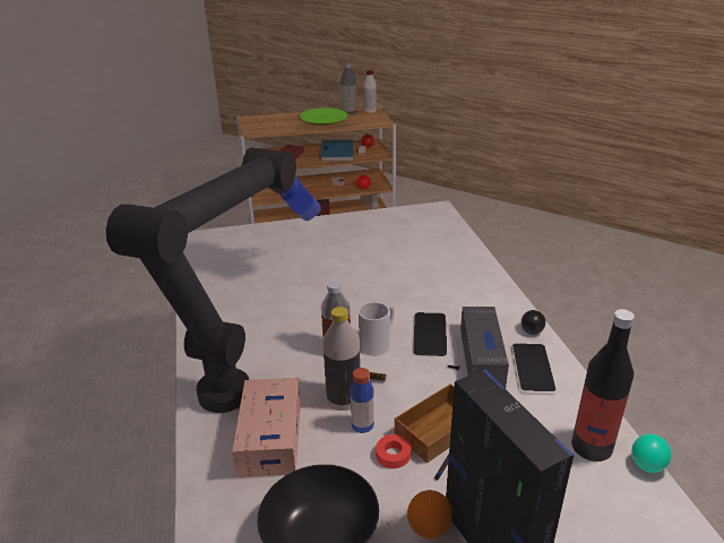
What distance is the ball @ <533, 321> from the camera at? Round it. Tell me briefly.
1.4 meters, roughly.
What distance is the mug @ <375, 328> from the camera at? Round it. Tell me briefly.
1.4 meters, roughly.
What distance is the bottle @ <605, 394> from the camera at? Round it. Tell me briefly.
1.0 meters, roughly.
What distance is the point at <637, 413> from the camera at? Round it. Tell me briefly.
2.2 meters, roughly.
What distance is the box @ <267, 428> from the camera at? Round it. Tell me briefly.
1.1 meters, roughly.
